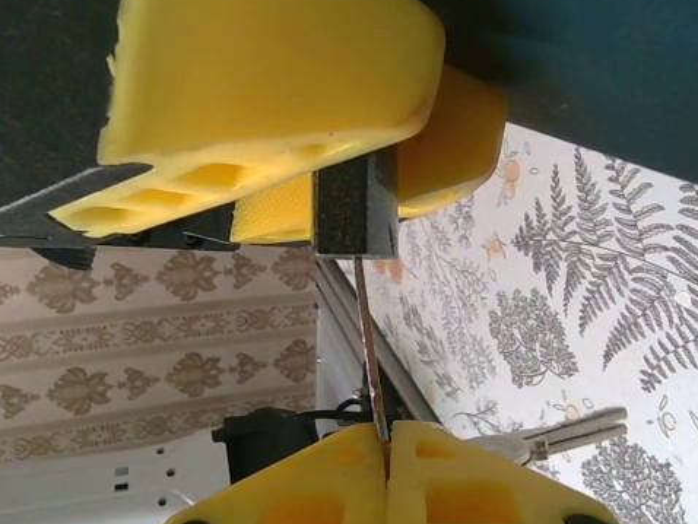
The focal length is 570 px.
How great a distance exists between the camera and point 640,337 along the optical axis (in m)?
0.215

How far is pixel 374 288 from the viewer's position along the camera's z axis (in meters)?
0.521

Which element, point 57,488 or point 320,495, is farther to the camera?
point 57,488

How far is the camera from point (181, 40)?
0.062 m

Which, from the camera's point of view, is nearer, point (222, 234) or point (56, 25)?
point (56, 25)

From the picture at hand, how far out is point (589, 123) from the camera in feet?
0.240

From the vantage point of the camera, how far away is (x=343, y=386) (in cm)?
65.0

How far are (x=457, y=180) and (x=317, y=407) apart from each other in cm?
74.0

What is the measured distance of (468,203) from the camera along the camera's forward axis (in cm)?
33.6

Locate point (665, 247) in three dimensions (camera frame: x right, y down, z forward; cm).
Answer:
(11.4, -0.5, 19.9)

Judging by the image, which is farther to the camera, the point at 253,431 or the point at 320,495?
the point at 253,431

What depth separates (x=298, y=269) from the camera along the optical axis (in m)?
0.731

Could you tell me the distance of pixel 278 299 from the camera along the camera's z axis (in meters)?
0.740

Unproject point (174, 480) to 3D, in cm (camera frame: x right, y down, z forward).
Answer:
(-11.5, 14.4, 38.7)

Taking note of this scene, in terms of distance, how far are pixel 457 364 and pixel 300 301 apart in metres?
0.402

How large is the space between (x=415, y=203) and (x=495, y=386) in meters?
0.252

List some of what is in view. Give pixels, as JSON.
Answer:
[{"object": "thin silver key", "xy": [373, 352]}]
